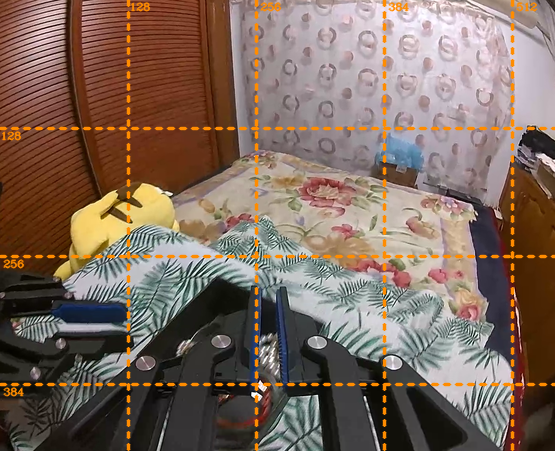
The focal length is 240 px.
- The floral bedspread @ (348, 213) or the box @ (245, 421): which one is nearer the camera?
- the box
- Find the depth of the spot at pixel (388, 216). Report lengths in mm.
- roughly 958 mm
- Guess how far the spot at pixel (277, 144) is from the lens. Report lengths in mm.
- roughly 2177 mm
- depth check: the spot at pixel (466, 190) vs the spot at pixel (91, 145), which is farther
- the spot at pixel (466, 190)
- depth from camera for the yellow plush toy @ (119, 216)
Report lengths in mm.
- roughly 617 mm
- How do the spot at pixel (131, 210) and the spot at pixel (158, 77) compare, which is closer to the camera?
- the spot at pixel (131, 210)
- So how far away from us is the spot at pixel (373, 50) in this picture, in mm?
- roughly 1365 mm
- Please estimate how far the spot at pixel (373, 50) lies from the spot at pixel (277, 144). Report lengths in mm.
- roughly 1227 mm
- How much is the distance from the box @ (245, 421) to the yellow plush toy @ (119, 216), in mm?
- roughly 668 mm
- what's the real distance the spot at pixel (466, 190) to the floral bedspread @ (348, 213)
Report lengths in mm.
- roughly 1351 mm
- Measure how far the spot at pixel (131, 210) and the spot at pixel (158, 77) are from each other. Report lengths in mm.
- roughly 641 mm
